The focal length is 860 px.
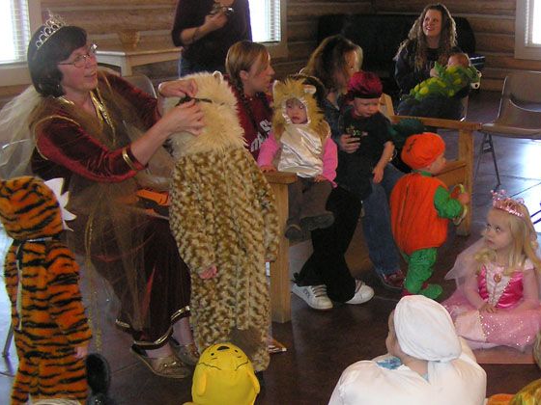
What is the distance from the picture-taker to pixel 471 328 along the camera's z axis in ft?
12.3

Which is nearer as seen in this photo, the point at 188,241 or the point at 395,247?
the point at 188,241

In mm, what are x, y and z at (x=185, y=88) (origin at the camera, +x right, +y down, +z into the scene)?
(-329, -445, 3348)

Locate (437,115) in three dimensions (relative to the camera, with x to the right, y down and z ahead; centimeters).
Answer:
(109, -57, 561)

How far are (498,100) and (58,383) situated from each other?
870 centimetres

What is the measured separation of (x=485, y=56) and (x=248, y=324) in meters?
9.27

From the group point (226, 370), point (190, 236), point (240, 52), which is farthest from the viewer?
point (240, 52)

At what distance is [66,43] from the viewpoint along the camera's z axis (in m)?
3.32

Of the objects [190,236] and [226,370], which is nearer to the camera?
[226,370]

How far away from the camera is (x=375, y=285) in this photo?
4.50m

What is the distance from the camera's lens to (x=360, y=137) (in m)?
4.46

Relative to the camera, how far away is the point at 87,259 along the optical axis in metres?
3.33

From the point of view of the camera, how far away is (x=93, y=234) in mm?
3310

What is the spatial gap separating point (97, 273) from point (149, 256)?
0.22 m

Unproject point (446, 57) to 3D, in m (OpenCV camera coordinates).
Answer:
(1.23, -1.02, 6.01)

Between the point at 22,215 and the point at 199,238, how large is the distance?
2.10ft

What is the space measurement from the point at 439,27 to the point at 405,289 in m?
2.58

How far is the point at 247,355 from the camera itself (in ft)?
10.9

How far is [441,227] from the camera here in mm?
4170

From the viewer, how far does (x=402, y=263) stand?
483 centimetres

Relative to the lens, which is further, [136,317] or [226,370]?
[136,317]

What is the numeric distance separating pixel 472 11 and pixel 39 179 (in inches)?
384

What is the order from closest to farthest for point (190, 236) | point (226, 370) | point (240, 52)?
1. point (226, 370)
2. point (190, 236)
3. point (240, 52)
